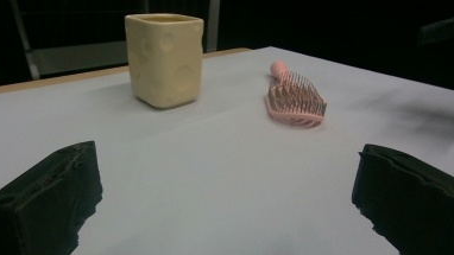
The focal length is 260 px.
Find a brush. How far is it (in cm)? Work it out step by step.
Position in the image: (295, 99)
Endpoints: (269, 90), (324, 100)
Span in the image = √((324 - 269)² + (100 - 90)²) = 56 px
Actual span ≈ 7.8 cm
Depth = focal length × actual span / span in the image = 260 × 7.8 / 56 = 36.2 cm
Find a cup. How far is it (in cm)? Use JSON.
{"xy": [164, 57], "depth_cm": 31.0}
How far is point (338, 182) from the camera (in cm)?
24.1
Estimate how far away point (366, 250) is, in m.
0.178
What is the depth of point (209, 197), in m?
0.215
